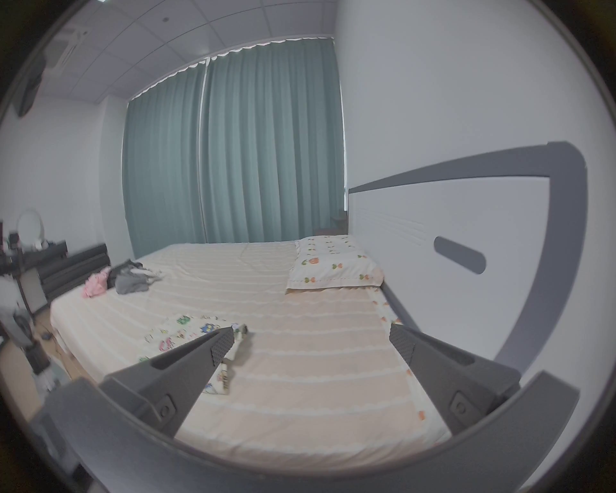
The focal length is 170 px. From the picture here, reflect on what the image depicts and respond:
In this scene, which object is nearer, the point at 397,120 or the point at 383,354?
the point at 383,354

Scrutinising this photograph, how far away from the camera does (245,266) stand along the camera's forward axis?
0.967 m

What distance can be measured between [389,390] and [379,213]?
0.680m

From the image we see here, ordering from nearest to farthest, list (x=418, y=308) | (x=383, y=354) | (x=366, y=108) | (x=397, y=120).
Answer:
(x=383, y=354)
(x=418, y=308)
(x=397, y=120)
(x=366, y=108)

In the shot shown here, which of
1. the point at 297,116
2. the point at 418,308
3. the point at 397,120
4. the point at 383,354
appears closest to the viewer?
the point at 383,354

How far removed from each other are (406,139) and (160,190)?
2.592 meters

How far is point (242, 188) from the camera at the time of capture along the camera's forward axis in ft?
5.594

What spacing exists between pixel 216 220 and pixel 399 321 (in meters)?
2.007

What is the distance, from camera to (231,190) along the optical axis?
1.717 metres

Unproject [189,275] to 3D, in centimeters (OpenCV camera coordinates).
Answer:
(-69.5, 16.5, 84.3)

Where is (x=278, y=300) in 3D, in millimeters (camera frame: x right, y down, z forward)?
(-112, 205, 621)

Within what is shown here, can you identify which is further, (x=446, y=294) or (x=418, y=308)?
(x=418, y=308)

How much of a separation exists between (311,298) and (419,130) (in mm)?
664

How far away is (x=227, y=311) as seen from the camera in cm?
54.6

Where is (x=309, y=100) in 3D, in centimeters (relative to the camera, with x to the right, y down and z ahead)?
(2.4, -159.5, 144.5)

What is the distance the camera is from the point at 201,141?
153.6 cm

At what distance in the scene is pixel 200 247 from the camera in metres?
1.459

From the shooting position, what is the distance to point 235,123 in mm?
1500

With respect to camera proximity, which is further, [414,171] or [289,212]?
[289,212]

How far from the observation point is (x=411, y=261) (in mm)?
458

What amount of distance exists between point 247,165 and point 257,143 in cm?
26.7

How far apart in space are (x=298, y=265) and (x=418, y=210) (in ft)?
1.716

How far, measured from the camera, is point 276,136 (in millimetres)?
1555
